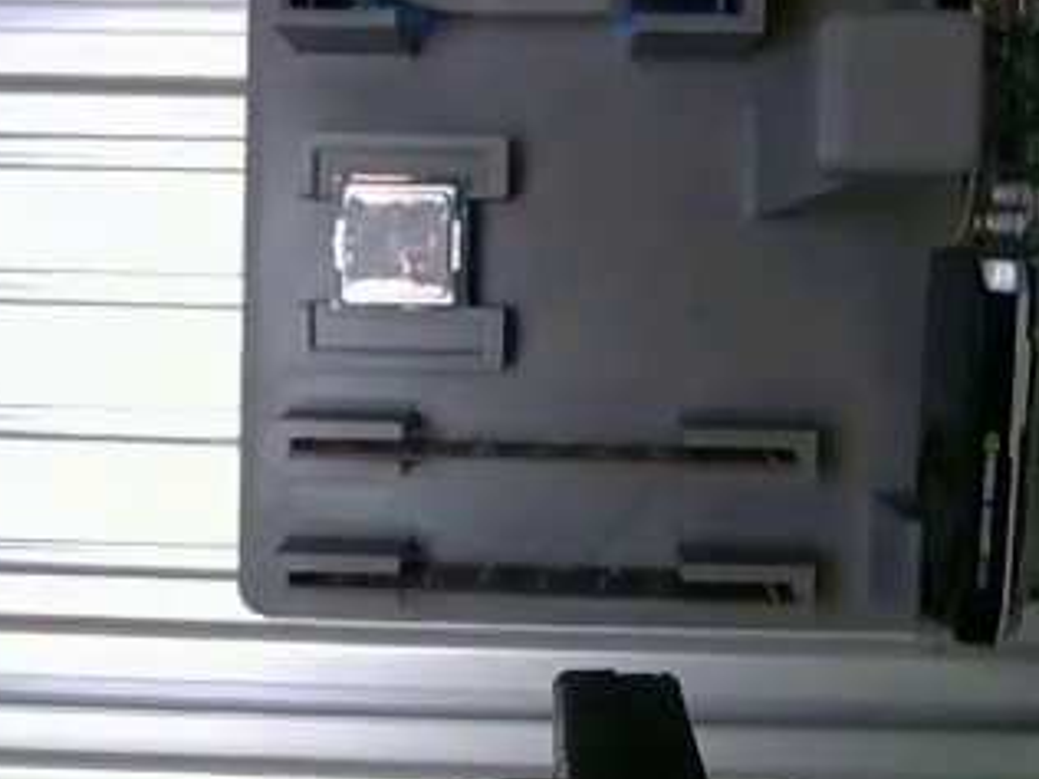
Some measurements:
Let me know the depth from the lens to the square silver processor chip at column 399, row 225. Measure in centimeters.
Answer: Around 35.3 cm
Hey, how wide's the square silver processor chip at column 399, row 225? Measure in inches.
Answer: Around 1.4 in
